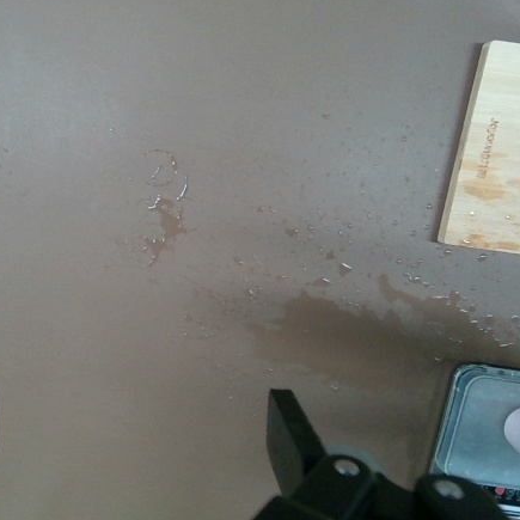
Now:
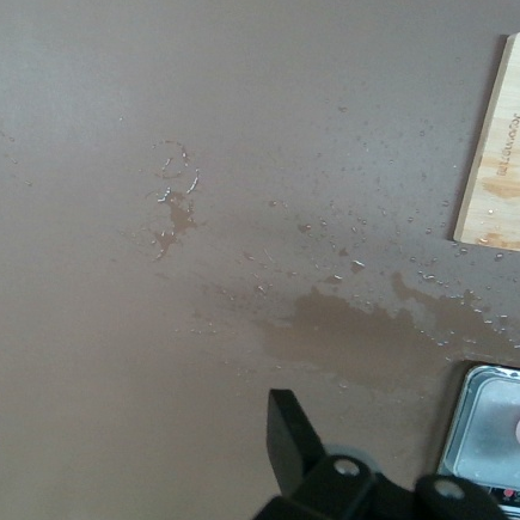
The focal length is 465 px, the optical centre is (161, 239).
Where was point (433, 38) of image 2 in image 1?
[411, 47]
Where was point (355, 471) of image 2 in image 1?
on the gripper
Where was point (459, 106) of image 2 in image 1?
[439, 112]
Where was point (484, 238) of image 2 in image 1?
[467, 239]
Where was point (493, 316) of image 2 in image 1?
[478, 315]
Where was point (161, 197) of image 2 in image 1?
[152, 205]
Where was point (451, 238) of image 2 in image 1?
[435, 240]
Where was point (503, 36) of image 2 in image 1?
[478, 44]
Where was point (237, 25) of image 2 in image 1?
[222, 37]
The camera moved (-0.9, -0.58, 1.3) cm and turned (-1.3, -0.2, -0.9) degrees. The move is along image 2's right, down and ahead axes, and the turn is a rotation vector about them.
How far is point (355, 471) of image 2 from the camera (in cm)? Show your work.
In image 1: it moves with the camera, so can't triangulate
Depth by eye ≈ 10.2 cm
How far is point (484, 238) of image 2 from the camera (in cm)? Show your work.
In image 1: (467, 239)
Lens distortion: small
Corrected for the turn = (467, 239) rotated by (1.3, 0.2, 0.9) degrees = (469, 233)
Disparity in x = 469 - 484 = -15 px
Pixels from centre = 469 - 161 = 308 px
Depth = (focal length * move right - pixels from centre * move ahead) / disparity = (465 * (-0.9) - 308 * 1.3) / (-15) = (-418.5 - 400.4) / (-15) = -818.9 / (-15) = 54.6 cm
